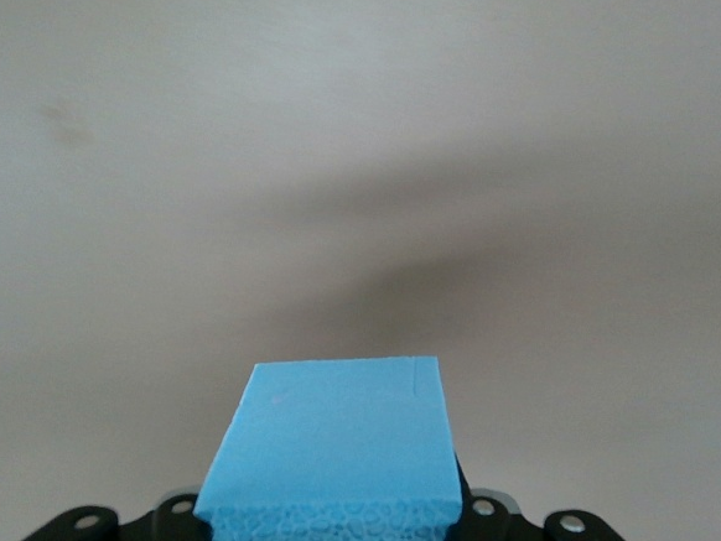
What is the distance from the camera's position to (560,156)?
0.34m

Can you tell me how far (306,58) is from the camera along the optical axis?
1.069ft

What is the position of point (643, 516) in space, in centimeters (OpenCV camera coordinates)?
(27.7, 24.1, 45.2)

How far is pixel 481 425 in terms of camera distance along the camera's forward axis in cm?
41.9

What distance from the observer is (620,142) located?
1.115 feet

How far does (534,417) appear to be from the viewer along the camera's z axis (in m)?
0.42

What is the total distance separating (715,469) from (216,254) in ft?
1.61

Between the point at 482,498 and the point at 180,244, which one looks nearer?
the point at 482,498

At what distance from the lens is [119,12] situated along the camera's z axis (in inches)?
12.54

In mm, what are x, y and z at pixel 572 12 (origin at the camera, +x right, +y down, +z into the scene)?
(141, -171, 314)

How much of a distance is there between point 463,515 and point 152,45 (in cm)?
34.0

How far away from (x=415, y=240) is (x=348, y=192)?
62 millimetres

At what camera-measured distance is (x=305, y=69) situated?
32.8 cm

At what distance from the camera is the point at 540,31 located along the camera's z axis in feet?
1.04

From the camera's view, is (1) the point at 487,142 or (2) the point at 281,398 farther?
(1) the point at 487,142

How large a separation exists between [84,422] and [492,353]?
1.172ft

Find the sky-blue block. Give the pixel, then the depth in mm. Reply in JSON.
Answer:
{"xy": [335, 448], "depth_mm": 132}

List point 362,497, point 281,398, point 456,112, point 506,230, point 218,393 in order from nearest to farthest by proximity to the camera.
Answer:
point 362,497
point 281,398
point 456,112
point 506,230
point 218,393
